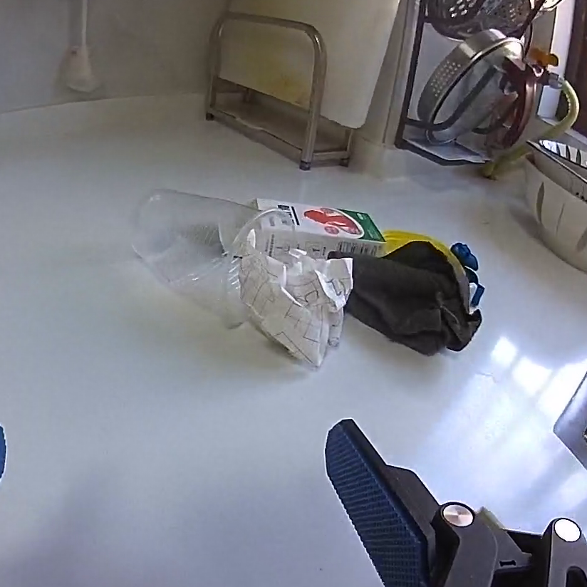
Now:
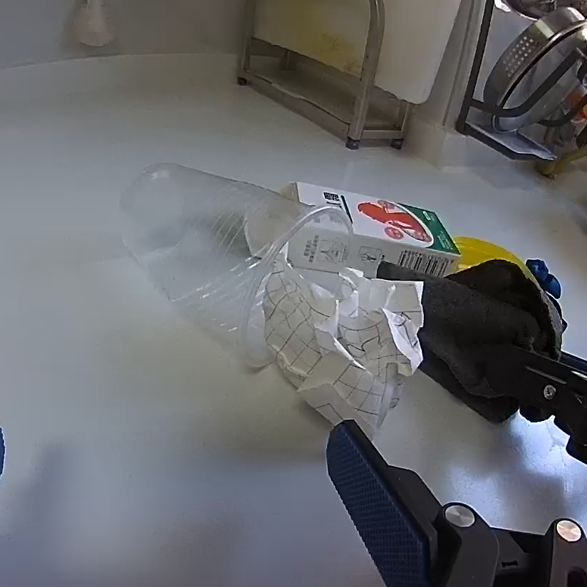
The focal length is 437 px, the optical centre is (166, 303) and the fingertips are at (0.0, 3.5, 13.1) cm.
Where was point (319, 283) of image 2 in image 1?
[270, 258]
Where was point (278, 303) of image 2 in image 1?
[248, 273]
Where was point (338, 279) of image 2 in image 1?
[287, 256]
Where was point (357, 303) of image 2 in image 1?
[301, 269]
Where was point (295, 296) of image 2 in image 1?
[259, 267]
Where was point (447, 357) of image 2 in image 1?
[379, 307]
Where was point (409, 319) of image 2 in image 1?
[338, 279]
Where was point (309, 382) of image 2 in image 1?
[269, 319]
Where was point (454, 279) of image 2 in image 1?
[385, 258]
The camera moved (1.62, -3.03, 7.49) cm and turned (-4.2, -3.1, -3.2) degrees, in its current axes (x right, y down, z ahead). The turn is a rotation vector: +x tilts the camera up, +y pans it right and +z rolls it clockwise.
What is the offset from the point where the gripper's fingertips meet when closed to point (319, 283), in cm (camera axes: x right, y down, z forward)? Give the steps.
Match in image 1: (270, 258)
Lens distortion: small
Without the rotation = (270, 258) rotated by (4.2, 3.1, 3.2) degrees = (300, 231)
Parallax in y = 231 - 283 = -52 px
Pixels from centre = 231 - 303 = -72 px
Depth = (focal length * move down - pixels from centre * move ahead) / parallax = (437 * (-3.03) - (-72) * 7.49) / (-52) = (-1324.11 - (-539.28)) / (-52) = -784.83 / (-52) = 15.1 cm
Right of the camera ~ 5.5 cm
Down from the camera ~ -0.7 cm
From the fingertips = (right, down, depth) - fingertips = (5.5, -0.7, 15.1) - (0.0, 3.5, 13.1) = (5.5, -4.2, 2.0) cm
Between the fingers? no
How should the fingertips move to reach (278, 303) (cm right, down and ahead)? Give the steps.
Match in image 1: (248, 273)
Lens distortion: small
Without the rotation = (248, 273) rotated by (4.2, 3.1, 3.2) degrees = (276, 245)
Parallax in y = 245 - 303 = -58 px
Pixels from centre = 245 - 303 = -58 px
Depth = (focal length * move down - pixels from centre * move ahead) / parallax = (437 * (-3.03) - (-58) * 7.49) / (-58) = (-1324.11 - (-434.42)) / (-58) = -889.69 / (-58) = 15.3 cm
Right of the camera = (x - centre x) * depth / focal length = (278 - 166) * 15.3 / 437 = 3.9 cm
Down from the camera = (y - centre y) * depth / focal length = (303 - 303) * 15.3 / 437 = 0.0 cm
From the fingertips = (right, down, depth) - fingertips = (3.9, 0.0, 15.3) - (0.0, 3.5, 13.1) = (3.9, -3.5, 2.2) cm
Between the fingers? no
